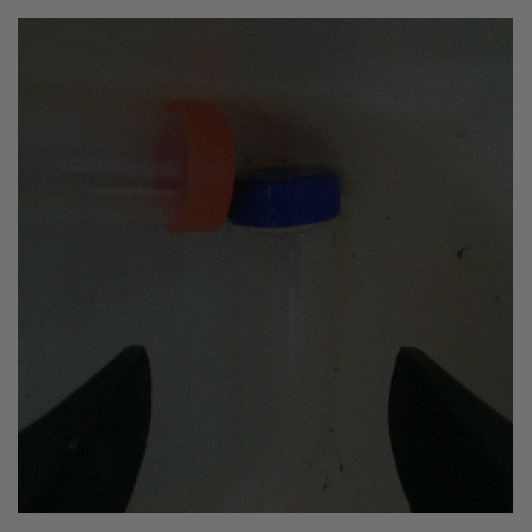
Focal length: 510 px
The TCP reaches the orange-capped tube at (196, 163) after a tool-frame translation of 20 mm to the left, 45 mm up and 32 mm forward.
